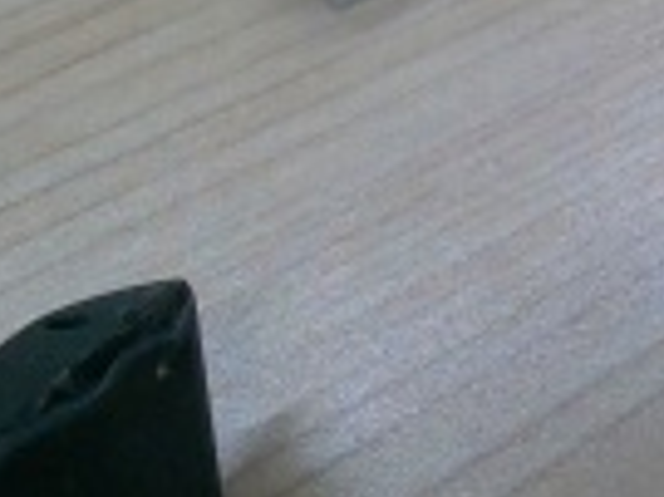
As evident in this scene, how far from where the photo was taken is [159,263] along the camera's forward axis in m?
0.117

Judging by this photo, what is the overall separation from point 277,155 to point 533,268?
0.031 m

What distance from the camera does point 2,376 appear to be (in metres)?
0.078

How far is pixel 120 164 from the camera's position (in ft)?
0.407

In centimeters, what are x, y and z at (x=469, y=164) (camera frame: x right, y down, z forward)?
(1.5, -0.9, 11.5)

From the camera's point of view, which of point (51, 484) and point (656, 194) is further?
point (656, 194)

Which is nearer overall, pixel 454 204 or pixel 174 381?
pixel 174 381

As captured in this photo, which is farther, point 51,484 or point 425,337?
point 425,337

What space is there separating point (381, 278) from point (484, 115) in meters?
0.022

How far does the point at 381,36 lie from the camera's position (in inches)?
4.92

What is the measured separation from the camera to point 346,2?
0.416 feet

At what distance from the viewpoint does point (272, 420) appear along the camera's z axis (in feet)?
0.349

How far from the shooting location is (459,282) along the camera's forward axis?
0.356 feet

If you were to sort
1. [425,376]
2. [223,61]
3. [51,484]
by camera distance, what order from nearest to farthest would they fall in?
[51,484]
[425,376]
[223,61]

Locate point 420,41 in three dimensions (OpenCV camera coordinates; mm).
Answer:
(10, -24, 123)

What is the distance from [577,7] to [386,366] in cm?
4.8

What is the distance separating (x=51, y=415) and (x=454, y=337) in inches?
1.72

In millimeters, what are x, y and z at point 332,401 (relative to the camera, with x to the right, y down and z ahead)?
(0, 15, 106)

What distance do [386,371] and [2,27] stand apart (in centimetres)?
6.4

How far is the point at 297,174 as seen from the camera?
0.119 metres

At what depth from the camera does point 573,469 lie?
0.097m

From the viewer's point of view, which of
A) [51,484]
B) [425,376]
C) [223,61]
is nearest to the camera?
[51,484]
